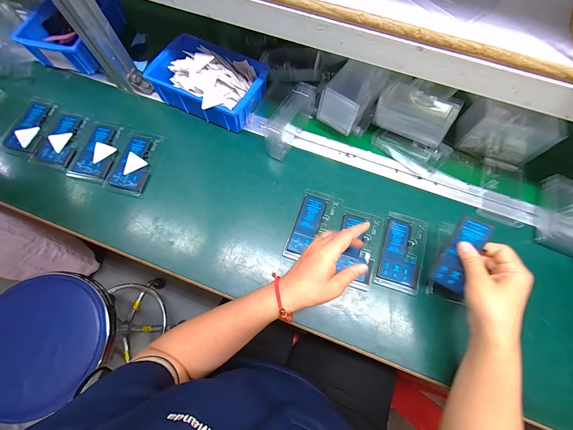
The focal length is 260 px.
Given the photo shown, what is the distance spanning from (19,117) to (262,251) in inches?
22.10

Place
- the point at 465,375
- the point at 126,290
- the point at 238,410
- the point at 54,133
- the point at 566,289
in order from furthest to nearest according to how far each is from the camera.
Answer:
the point at 126,290 > the point at 54,133 > the point at 566,289 > the point at 465,375 > the point at 238,410

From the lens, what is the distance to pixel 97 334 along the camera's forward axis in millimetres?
597

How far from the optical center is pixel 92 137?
0.49m

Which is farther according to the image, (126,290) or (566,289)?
(126,290)

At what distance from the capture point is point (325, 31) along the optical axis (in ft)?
1.05

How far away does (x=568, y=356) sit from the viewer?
386 mm

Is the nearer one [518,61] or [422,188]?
[518,61]

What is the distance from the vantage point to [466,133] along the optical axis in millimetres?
470

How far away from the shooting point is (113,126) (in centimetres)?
49.9

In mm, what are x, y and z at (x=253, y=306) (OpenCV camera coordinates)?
(-45, 121, 340)

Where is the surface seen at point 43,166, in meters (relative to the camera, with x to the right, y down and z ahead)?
(-0.459, -0.091, 0.481)

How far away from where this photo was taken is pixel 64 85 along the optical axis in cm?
53.8

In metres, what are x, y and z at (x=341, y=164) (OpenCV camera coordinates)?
(0.105, -0.096, 0.484)

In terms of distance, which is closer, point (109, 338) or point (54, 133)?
point (54, 133)

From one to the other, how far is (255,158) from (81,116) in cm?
35.5

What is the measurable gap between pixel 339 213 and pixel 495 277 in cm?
22.4

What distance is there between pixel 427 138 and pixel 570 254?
297 mm

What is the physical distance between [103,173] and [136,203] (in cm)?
8.4

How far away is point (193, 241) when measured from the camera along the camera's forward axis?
43.5 centimetres

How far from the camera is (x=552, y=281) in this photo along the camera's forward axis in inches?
16.63

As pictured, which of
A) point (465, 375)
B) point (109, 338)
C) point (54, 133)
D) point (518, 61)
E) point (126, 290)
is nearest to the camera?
point (518, 61)

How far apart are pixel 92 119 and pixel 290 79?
0.40m
